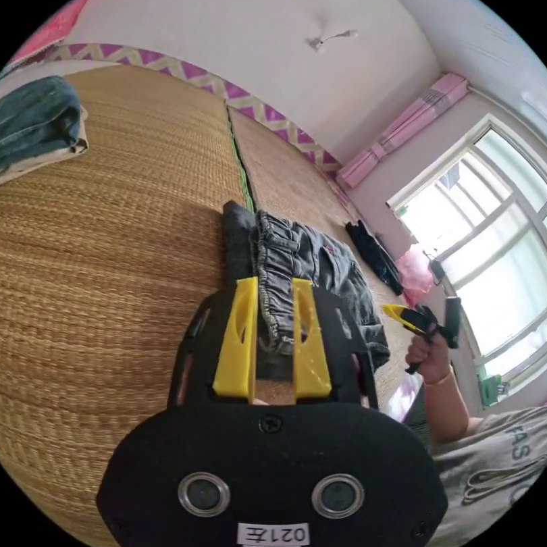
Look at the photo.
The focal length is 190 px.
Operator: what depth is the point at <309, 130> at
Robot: 226.4 centimetres.
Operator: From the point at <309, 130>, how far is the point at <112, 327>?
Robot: 305.1 centimetres.
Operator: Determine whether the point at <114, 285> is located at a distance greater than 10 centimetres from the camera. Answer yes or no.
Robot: Yes.
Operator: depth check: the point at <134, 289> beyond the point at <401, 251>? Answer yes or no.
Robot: No.
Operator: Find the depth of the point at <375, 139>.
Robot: 243.2 centimetres.
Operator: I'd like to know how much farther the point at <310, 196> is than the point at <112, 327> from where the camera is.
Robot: 99.5 centimetres.
